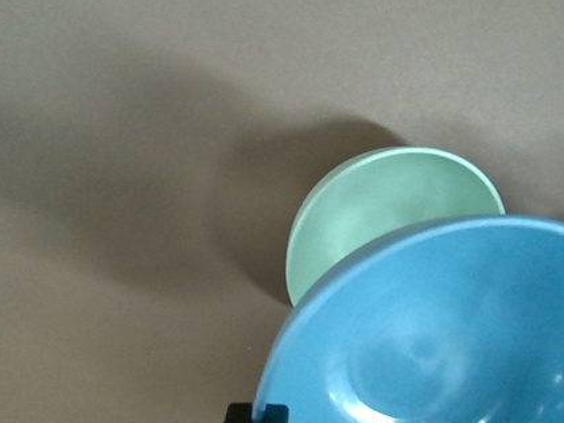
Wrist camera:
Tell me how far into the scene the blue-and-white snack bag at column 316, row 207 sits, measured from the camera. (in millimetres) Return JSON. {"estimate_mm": null}
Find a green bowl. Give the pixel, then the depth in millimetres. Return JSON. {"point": [380, 213], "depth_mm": 329}
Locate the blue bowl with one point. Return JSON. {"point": [486, 379]}
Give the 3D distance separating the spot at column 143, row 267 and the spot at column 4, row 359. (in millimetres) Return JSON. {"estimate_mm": 114}
